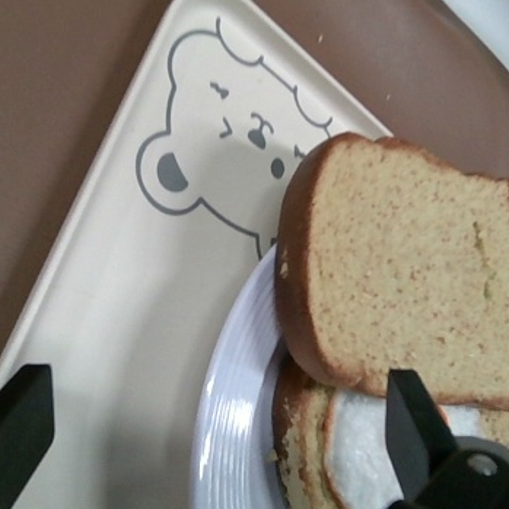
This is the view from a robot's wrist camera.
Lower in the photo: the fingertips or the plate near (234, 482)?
The plate near (234, 482) is lower in the photo.
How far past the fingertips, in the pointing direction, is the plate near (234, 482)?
0.033 m or so.
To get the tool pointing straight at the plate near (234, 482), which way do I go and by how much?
I'd say 0.002 m to the right and 0.047 m down.
